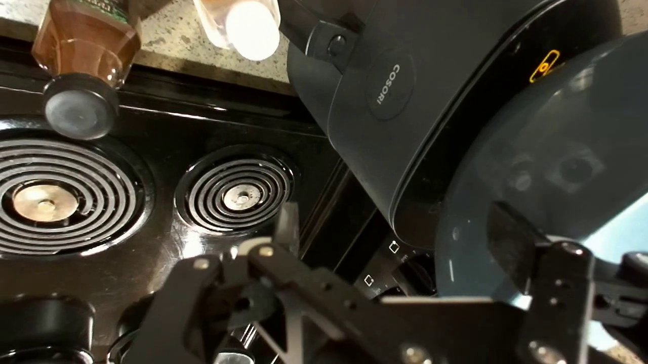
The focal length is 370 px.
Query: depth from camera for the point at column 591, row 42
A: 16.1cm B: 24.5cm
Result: B
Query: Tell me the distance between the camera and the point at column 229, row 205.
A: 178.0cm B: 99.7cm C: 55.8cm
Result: C
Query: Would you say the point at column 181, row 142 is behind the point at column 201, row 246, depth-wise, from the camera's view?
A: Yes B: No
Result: B
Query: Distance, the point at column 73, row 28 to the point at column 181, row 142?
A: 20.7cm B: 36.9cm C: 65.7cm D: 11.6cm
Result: A
